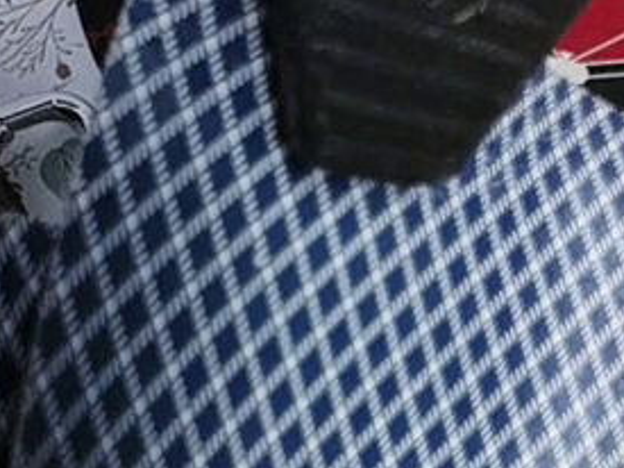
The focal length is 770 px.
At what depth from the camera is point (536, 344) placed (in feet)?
0.23

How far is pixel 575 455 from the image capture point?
0.229 ft

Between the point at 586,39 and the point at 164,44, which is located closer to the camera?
the point at 164,44

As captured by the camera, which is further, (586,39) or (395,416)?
(586,39)

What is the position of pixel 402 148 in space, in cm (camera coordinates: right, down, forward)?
(0.7, -0.7, 6.2)

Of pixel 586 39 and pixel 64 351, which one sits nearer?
pixel 64 351

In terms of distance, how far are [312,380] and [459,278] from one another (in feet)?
0.05

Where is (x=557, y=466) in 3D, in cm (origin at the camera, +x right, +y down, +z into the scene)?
(2.3, 2.2, 6.9)

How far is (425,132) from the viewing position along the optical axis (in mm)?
62

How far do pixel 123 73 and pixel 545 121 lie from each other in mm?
40

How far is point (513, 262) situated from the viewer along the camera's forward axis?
0.07 metres

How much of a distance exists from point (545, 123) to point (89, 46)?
245 millimetres

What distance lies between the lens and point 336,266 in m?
0.06

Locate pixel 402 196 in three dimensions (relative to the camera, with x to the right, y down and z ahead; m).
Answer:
(0.008, -0.003, 0.065)

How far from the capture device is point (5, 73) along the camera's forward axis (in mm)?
289

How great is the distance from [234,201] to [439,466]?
1.14 inches

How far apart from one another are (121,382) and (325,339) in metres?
0.02

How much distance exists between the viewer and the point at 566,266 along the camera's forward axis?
0.234 feet

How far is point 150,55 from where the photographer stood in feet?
0.19

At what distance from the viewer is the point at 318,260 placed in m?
0.06

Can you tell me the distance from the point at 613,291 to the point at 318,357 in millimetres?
32
